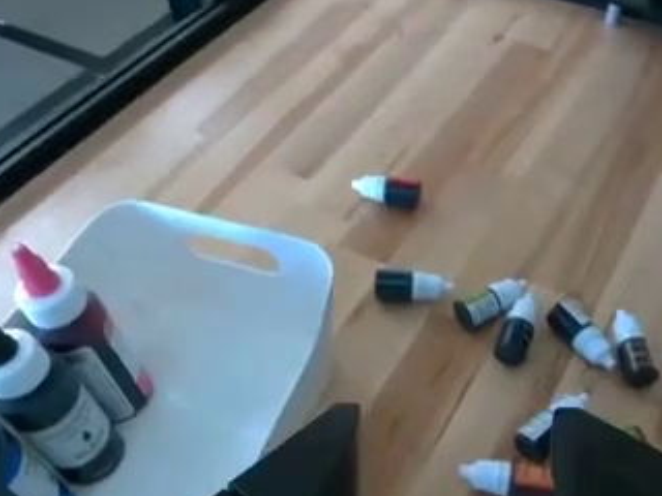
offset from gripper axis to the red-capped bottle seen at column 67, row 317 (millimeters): 166 left and 46 down
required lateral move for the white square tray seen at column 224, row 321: left
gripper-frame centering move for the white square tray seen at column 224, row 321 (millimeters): 122 left and 82 down
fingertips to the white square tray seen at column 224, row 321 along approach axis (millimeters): 286
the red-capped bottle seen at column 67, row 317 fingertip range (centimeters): 25.7
